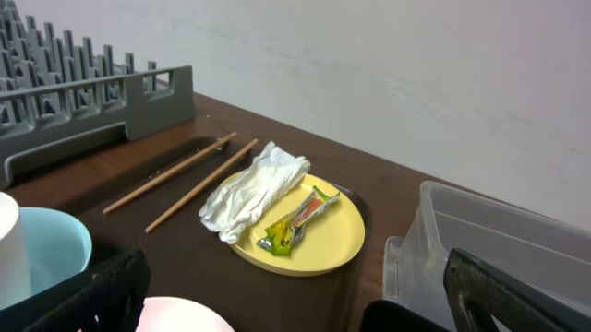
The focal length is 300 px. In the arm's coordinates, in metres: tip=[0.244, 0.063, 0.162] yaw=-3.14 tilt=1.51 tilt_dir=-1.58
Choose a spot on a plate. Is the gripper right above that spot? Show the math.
Plate: pixel (331, 243)
Spot straight below the gripper: below the image
Error right in the image ≈ 0.072 m
Error up in the image ≈ 0.199 m
Image right, in the arm's axes = (cos(yaw), sin(yaw)) = (cos(-3.14), sin(-3.14)) = (-1.000, -0.002)
Image up, in the arm's axes = (-sin(yaw), cos(yaw)) = (0.002, -1.000)
Move = error right × image right + error up × image up = 0.072 × (-1.000, -0.002) + 0.199 × (0.002, -1.000) = (-0.072, -0.199) m
New position = tip + move = (0.244, 0.063) + (-0.072, -0.199) = (0.172, -0.136) m
Distance to move = √((-0.072)² + (-0.199)²) = 0.212 m
Lined up (within 0.02 m)? 0.212 ≥ 0.02, so no
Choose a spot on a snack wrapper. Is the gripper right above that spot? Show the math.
Snack wrapper: pixel (286, 231)
Spot straight below the gripper: below the image
Error right in the image ≈ 0.018 m
Error up in the image ≈ 0.195 m
Image right, in the arm's axes = (cos(yaw), sin(yaw)) = (cos(-3.14), sin(-3.14)) = (-1.000, -0.002)
Image up, in the arm's axes = (-sin(yaw), cos(yaw)) = (0.002, -1.000)
Move = error right × image right + error up × image up = 0.018 × (-1.000, -0.002) + 0.195 × (0.002, -1.000) = (-0.018, -0.195) m
New position = tip + move = (0.244, 0.063) + (-0.018, -0.195) = (0.226, -0.132) m
Distance to move = √((-0.018)² + (-0.195)²) = 0.196 m
Lined up (within 0.02 m)? 0.196 ≥ 0.02, so no
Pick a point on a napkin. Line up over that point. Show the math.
Napkin: pixel (241, 199)
Spot straight below the gripper: below the image
Error right in the image ≈ -0.039 m
Error up in the image ≈ 0.226 m
Image right, in the arm's axes = (cos(yaw), sin(yaw)) = (cos(-3.14), sin(-3.14)) = (-1.000, -0.002)
Image up, in the arm's axes = (-sin(yaw), cos(yaw)) = (0.002, -1.000)
Move = error right × image right + error up × image up = -0.039 × (-1.000, -0.002) + 0.226 × (0.002, -1.000) = (0.039, -0.226) m
New position = tip + move = (0.244, 0.063) + (0.039, -0.226) = (0.283, -0.163) m
Distance to move = √(0.039² + (-0.226)²) = 0.229 m
Lined up already (within 0.02 m)? 0.229 ≥ 0.02, so no
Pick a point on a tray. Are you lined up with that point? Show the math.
Tray: pixel (265, 301)
Spot straight below the gripper: below the image
Error right in the image ≈ 0.003 m
Error up in the image ≈ 0.114 m
Image right, in the arm's axes = (cos(yaw), sin(yaw)) = (cos(-3.14), sin(-3.14)) = (-1.000, -0.002)
Image up, in the arm's axes = (-sin(yaw), cos(yaw)) = (0.002, -1.000)
Move = error right × image right + error up × image up = 0.003 × (-1.000, -0.002) + 0.114 × (0.002, -1.000) = (-0.003, -0.114) m
New position = tip + move = (0.244, 0.063) + (-0.003, -0.114) = (0.241, -0.051) m
Distance to move = √((-0.003)² + (-0.114)²) = 0.114 m
Lined up (within 0.02 m)? 0.114 ≥ 0.02, so no
